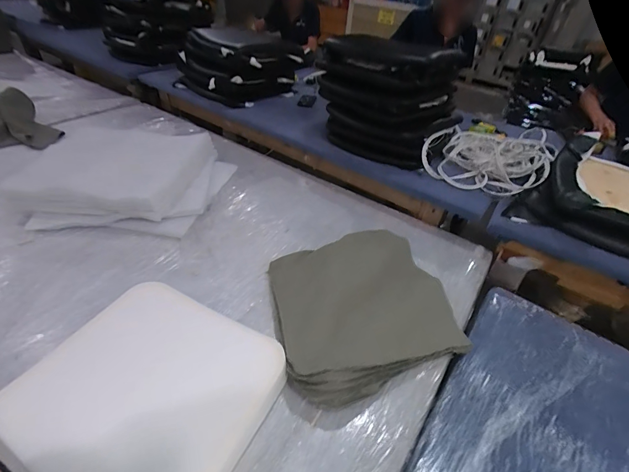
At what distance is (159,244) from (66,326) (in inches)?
12.74

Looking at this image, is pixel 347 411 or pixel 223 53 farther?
pixel 223 53

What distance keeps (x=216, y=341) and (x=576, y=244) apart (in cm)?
100.0

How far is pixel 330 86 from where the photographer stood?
1.202 meters

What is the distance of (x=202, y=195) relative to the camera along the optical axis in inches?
47.40

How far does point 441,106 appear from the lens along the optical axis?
1.242 metres

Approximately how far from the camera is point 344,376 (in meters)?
0.671

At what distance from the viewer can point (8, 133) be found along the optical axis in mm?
1464

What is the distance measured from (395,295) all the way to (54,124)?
5.635 ft

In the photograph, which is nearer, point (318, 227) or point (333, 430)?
point (333, 430)

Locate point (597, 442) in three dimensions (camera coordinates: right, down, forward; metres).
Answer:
(0.580, 0.424, 0.682)

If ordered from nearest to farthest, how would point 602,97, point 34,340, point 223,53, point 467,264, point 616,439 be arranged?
point 616,439 < point 34,340 < point 467,264 < point 223,53 < point 602,97

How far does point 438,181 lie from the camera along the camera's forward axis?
1220 millimetres

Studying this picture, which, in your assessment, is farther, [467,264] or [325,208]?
[325,208]

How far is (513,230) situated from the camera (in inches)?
39.69

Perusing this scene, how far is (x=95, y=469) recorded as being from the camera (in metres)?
0.581

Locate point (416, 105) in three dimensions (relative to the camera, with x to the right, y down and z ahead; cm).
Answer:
(35.7, -45.7, 116.3)

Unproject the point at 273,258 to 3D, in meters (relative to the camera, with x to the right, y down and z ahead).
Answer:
(-0.127, 0.072, 1.042)

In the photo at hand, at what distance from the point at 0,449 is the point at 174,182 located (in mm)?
848

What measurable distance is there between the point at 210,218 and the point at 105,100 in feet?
4.108

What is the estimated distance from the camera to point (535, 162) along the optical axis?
3.970 ft

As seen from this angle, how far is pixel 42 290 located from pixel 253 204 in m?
0.666

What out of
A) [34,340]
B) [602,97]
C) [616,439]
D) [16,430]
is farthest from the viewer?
[602,97]
